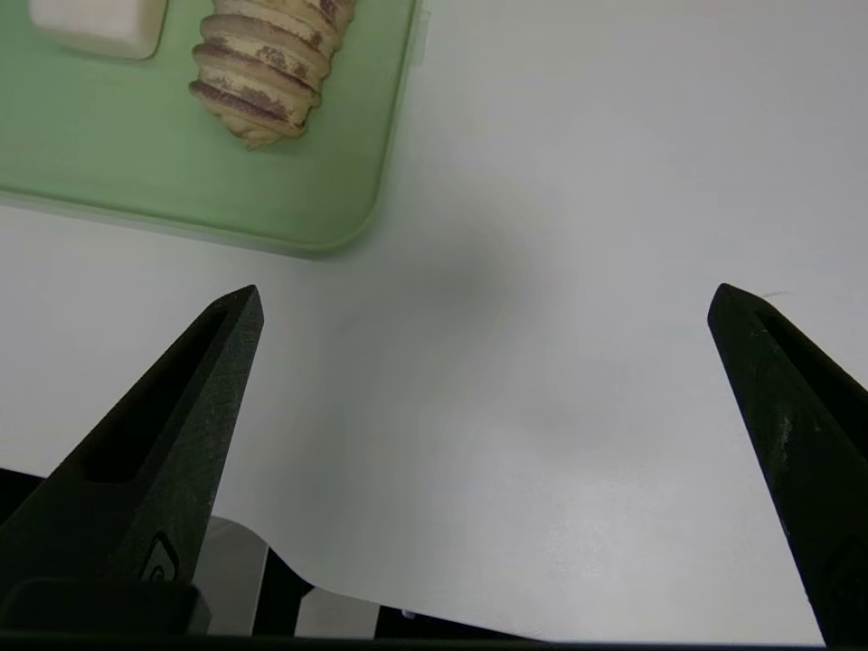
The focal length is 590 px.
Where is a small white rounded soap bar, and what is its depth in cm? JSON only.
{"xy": [108, 28], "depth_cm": 29.3}
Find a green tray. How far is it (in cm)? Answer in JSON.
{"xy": [100, 138], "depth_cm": 31.8}
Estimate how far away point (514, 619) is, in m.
0.290
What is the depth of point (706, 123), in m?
0.299
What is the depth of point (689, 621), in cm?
28.5
